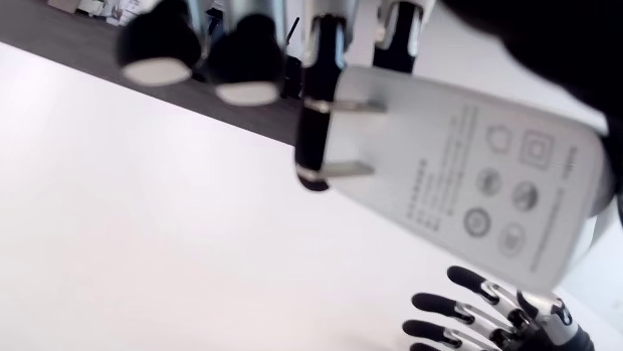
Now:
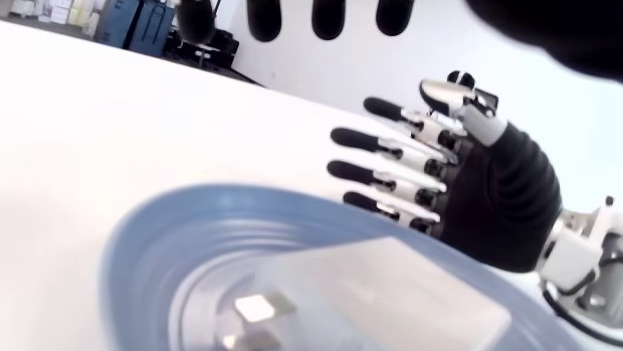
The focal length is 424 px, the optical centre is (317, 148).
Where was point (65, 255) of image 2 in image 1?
out of view
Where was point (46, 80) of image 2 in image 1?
[105, 179]
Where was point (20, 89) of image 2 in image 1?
[76, 198]
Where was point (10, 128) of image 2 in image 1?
[69, 273]
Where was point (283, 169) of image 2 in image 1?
[344, 301]
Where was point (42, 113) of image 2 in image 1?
[102, 241]
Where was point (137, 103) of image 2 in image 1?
[201, 209]
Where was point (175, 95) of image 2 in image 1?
[241, 189]
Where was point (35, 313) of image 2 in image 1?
out of view
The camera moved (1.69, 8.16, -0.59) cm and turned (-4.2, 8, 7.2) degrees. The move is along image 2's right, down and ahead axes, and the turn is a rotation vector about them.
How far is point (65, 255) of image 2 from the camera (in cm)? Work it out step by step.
In image 1: out of view, so can't triangulate
Depth ≈ 11.9 cm
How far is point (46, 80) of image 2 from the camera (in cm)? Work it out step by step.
In image 1: (105, 179)
Lens distortion: too large to triangulate
Depth ≈ 27.8 cm
